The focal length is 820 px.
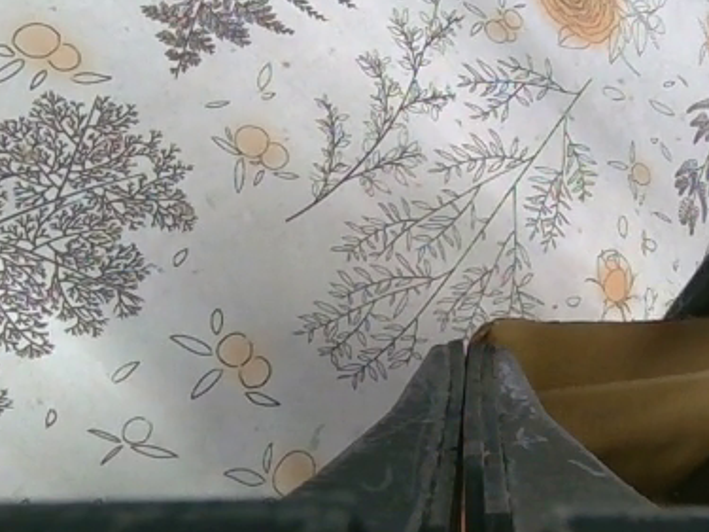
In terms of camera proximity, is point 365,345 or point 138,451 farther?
point 365,345

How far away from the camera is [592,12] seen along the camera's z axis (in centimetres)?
31.4

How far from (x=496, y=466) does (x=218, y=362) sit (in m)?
0.14

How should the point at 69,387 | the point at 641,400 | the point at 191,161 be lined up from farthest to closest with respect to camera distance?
1. the point at 191,161
2. the point at 69,387
3. the point at 641,400

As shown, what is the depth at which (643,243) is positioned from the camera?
29.2cm

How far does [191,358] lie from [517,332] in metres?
0.10

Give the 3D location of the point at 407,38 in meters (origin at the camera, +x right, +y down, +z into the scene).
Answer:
(0.019, -0.077, 0.274)

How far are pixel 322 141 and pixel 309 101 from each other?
1.3cm

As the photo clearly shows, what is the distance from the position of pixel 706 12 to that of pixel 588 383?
247mm

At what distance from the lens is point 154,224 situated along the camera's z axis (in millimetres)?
226

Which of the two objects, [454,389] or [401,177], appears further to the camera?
[401,177]

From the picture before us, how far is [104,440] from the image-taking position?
0.683 ft

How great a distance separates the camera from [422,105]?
26.9cm

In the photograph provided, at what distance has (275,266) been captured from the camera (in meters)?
0.24

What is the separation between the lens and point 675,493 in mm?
247

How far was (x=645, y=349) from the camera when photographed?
0.17 metres

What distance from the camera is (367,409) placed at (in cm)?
23.5

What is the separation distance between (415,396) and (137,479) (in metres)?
0.12

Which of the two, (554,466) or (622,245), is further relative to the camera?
(622,245)

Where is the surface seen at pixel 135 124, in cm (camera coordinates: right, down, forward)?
(-5.8, -3.8, 23.2)

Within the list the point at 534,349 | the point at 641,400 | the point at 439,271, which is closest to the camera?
the point at 534,349

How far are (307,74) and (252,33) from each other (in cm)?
2.0

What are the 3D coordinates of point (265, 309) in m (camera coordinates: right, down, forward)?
(-0.023, 0.012, 0.231)
